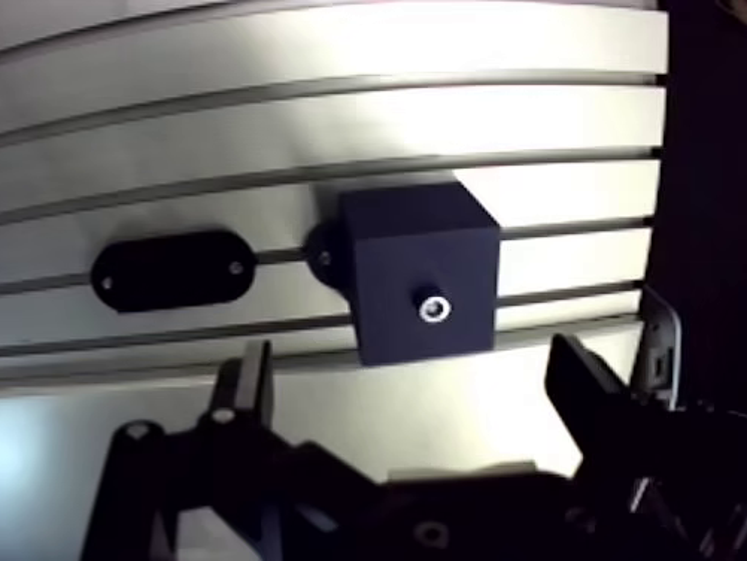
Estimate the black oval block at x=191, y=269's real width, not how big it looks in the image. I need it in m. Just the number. 0.042
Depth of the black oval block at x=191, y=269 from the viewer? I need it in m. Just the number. 0.335
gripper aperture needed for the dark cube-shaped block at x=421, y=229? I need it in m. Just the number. 0.076
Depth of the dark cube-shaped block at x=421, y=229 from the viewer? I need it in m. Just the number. 0.276
